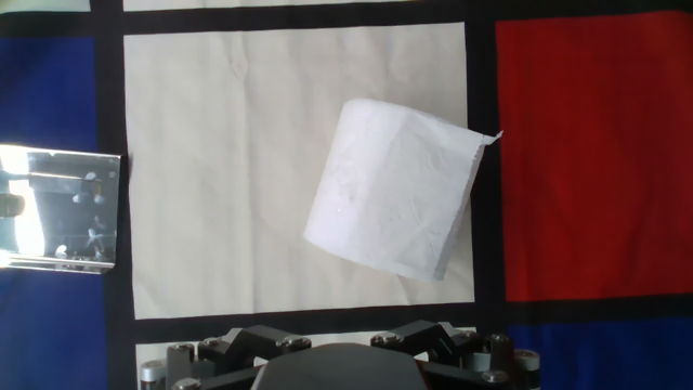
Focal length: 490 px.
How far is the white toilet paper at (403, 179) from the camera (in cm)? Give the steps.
True size ≈ 10.6 cm
Endpoints: (375, 268), (424, 113)
Size in the image = √((424 − 375)² + (268 − 113)²) = 163 px
Distance = focal length × true size / size in the image = 490 × 10.6 / 163 = 31.9 cm
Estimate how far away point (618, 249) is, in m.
0.428
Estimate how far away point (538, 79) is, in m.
0.426
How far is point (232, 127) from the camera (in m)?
0.423
